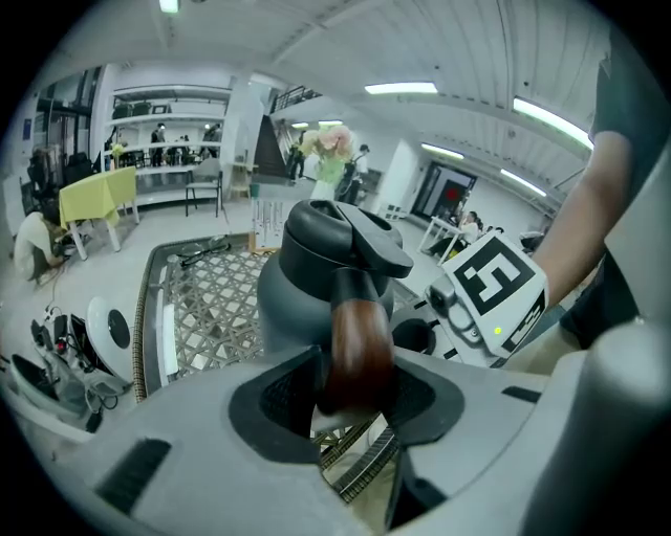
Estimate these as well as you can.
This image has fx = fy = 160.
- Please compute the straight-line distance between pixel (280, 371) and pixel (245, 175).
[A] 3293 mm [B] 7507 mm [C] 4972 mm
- [A] 3293 mm
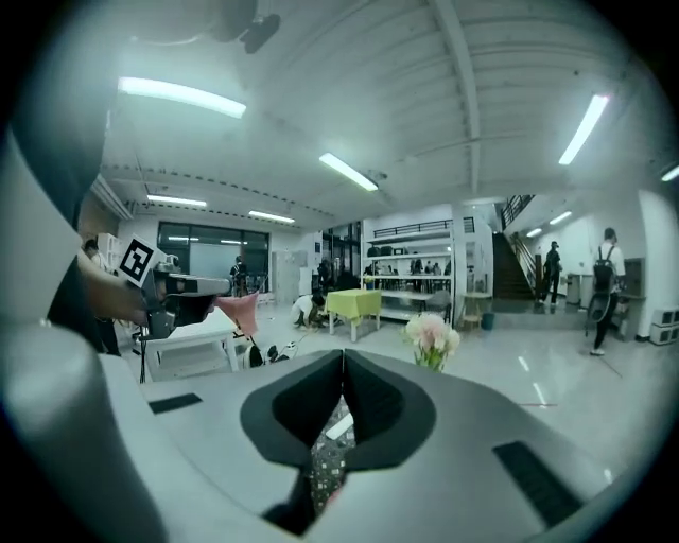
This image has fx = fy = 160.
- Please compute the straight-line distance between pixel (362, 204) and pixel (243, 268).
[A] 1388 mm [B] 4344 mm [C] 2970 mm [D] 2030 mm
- [C] 2970 mm
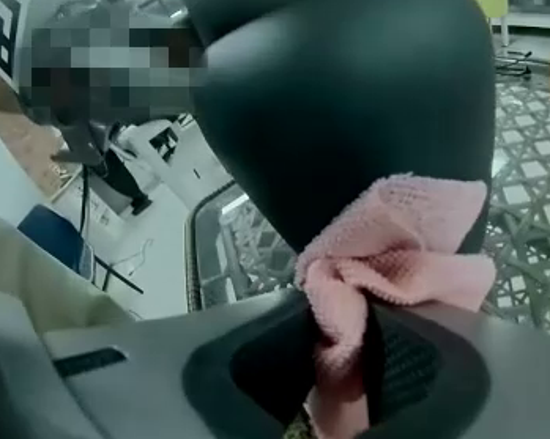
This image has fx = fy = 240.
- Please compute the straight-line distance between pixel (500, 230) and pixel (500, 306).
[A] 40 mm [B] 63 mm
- [B] 63 mm
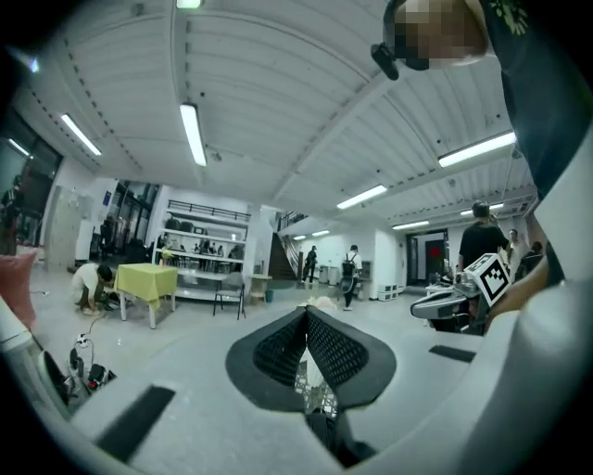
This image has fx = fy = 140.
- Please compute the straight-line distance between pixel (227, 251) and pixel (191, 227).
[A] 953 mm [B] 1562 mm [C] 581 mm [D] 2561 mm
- [A] 953 mm
